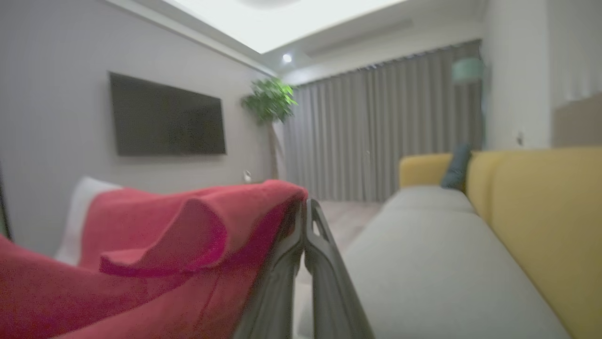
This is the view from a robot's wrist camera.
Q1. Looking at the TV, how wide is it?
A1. 0.76 metres

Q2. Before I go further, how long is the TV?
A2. 1.21 metres

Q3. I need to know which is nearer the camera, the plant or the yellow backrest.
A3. The yellow backrest

